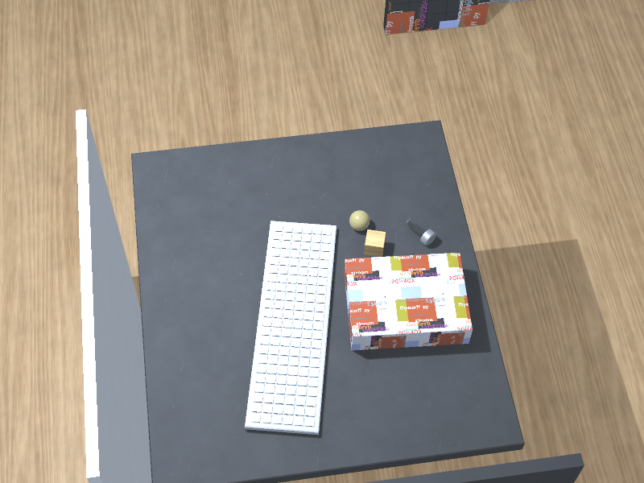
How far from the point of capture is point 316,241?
2.082m

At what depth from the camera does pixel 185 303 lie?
202.4cm

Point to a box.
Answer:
(406, 301)

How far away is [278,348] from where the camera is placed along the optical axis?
1.960 metres

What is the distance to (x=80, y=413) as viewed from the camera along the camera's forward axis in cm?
263.6

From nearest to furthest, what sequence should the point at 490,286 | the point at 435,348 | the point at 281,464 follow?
the point at 281,464 < the point at 435,348 < the point at 490,286

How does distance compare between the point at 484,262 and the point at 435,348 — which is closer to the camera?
the point at 435,348

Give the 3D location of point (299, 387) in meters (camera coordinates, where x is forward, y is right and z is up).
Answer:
(1.917, -0.040, -0.261)

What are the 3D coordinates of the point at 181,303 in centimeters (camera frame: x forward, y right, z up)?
(202.5, -26.5, -11.6)

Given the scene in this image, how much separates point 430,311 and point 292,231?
0.325m

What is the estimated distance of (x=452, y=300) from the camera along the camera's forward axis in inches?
77.55

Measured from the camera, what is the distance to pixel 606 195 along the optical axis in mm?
3003

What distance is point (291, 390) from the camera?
1.913 m

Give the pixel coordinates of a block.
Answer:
(374, 243)

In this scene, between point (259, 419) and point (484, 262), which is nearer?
point (259, 419)

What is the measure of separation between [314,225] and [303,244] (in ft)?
0.164

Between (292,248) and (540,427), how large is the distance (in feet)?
3.036

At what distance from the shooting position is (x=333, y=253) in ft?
6.798

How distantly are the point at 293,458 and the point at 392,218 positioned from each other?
1.756 ft
